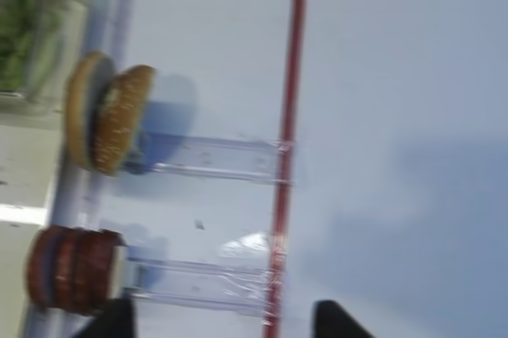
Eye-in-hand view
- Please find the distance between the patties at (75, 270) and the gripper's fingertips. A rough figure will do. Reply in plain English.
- Looks like 24 centimetres.
